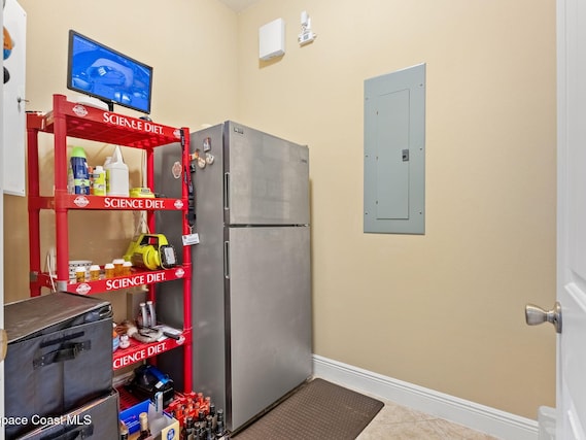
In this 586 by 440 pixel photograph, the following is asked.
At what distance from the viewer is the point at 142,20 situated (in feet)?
6.77

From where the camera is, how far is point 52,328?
83cm

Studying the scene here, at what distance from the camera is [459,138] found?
1.81 m

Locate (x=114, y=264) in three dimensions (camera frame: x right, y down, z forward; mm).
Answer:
(-929, 230, 1545)

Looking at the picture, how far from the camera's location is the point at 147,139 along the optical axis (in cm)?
178

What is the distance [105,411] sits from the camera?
928 millimetres

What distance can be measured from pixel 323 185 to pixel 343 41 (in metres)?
1.05

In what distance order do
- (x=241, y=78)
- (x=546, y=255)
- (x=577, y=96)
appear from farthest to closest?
1. (x=241, y=78)
2. (x=546, y=255)
3. (x=577, y=96)

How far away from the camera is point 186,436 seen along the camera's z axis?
142 centimetres

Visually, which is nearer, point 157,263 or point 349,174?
point 157,263

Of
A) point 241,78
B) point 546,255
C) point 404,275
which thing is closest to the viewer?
point 546,255

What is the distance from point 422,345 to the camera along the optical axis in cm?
193

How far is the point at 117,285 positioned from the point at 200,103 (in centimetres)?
163

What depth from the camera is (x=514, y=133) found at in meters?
1.67

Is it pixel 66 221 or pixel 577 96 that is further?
pixel 66 221

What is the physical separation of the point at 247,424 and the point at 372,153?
1.85m

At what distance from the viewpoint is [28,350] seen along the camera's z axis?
778 millimetres

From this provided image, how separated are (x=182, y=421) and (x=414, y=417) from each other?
52.7 inches

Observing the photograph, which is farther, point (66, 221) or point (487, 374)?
point (487, 374)

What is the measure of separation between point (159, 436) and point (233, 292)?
2.37ft

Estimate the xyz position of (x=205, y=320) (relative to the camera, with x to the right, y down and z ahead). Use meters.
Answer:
(-0.51, 0.59, 1.75)

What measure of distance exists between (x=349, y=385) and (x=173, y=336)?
1.28 metres

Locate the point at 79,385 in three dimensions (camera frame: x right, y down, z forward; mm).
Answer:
(-645, 501, 893)
